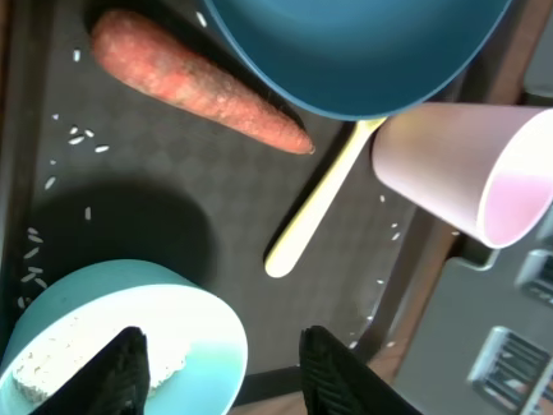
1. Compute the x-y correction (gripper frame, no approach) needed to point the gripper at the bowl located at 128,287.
3.6 cm left, 3.4 cm down.
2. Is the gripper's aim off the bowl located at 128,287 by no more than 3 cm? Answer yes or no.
No.
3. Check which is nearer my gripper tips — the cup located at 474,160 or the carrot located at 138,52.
The carrot.
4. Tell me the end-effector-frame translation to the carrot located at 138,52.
3.0 cm left, 5.4 cm up, 9.5 cm forward.
